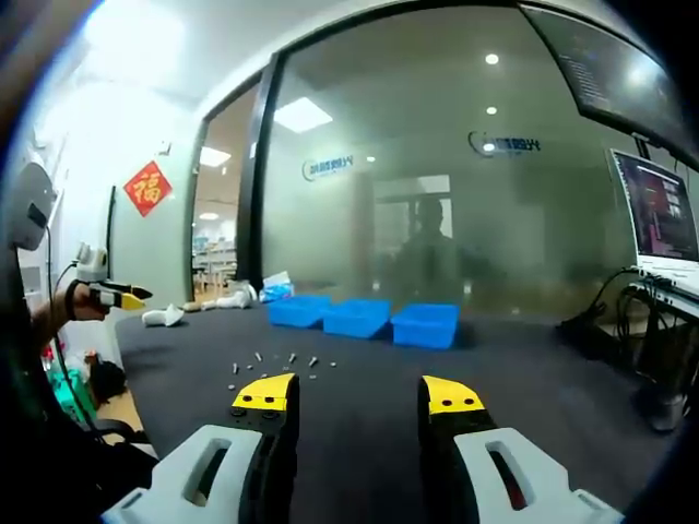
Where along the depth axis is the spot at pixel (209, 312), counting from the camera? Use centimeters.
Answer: 62.0 centimeters
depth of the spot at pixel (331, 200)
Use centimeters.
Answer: 83.3 centimeters
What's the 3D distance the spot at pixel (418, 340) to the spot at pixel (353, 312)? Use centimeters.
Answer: 25.3 centimeters
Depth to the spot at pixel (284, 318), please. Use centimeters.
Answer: 54.5 centimeters
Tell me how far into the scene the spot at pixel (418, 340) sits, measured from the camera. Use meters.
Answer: 0.407 meters
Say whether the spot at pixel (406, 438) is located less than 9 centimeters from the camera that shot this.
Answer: no
